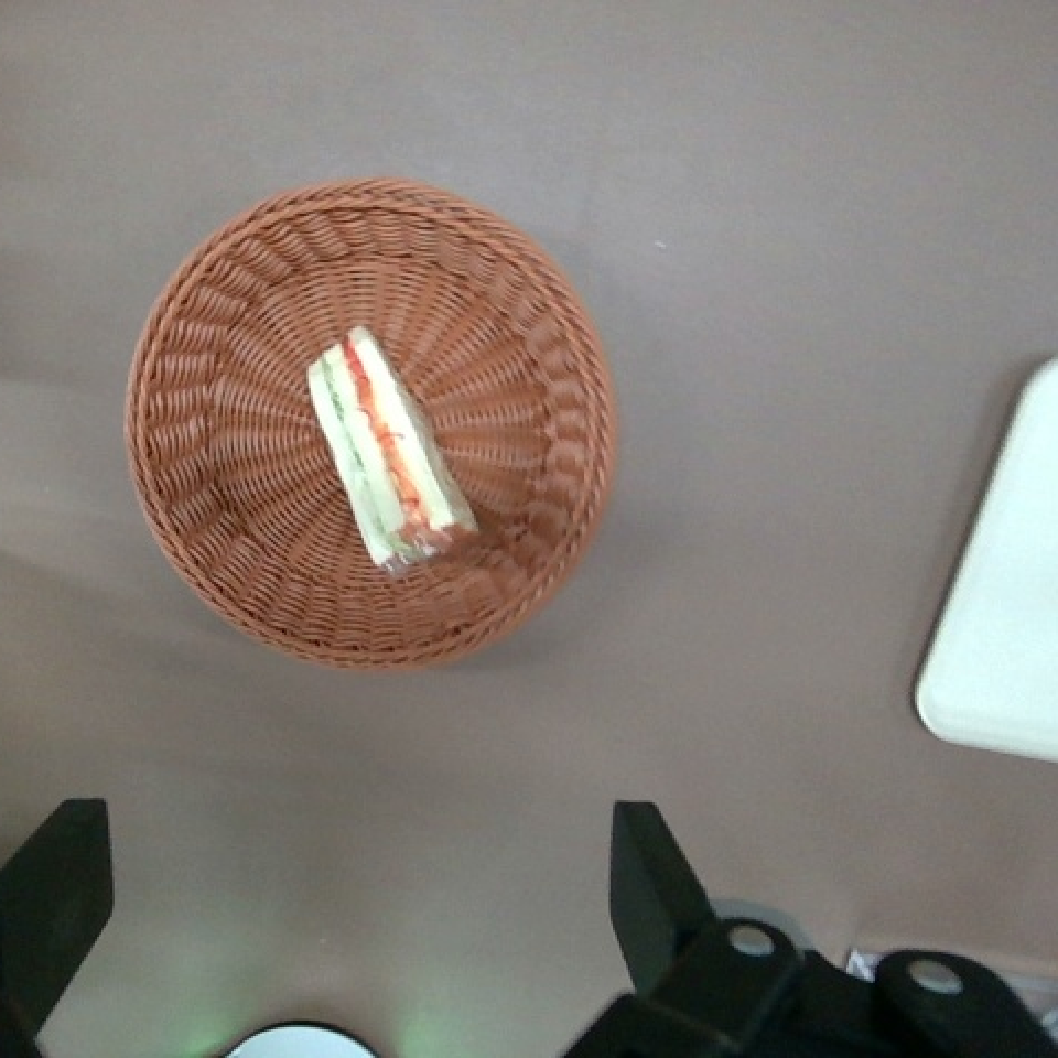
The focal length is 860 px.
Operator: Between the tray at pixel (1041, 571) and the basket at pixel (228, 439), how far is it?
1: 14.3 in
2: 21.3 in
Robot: 2
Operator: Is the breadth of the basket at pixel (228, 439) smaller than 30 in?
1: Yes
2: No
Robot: 1
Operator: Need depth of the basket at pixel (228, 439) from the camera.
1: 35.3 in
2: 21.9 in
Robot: 2
